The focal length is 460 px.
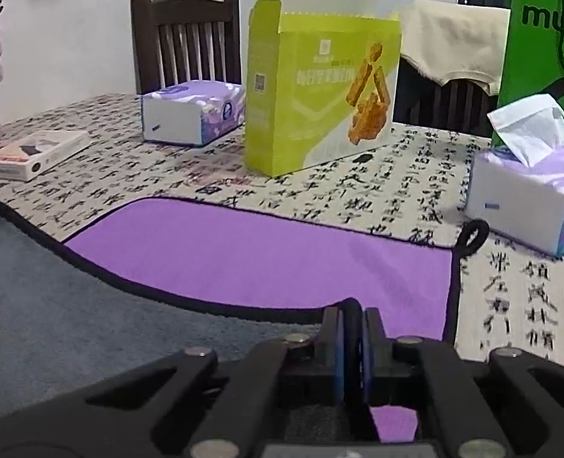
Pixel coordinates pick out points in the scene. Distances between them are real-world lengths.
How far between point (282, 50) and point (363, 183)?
0.161m

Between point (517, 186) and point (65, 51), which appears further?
point (65, 51)

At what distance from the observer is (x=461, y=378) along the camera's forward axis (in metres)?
0.074

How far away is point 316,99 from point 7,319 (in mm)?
376

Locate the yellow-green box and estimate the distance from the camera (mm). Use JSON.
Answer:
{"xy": [325, 88], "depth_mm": 474}

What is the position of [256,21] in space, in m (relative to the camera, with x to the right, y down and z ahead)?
(-0.032, -0.209, 0.428)

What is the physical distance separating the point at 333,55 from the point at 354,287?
282 millimetres

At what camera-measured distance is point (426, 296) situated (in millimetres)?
278

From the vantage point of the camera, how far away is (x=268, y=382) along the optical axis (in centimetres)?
7.8

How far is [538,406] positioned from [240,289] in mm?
240

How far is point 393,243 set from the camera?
34.1 centimetres

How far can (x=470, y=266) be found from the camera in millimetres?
315

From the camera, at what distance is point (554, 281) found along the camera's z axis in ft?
0.954

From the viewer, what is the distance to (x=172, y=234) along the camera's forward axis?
0.354 m

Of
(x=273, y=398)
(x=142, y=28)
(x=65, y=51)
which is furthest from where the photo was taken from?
(x=142, y=28)

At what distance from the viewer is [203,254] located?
12.88 inches

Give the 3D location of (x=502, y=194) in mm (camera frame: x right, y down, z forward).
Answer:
(182, -28, 345)
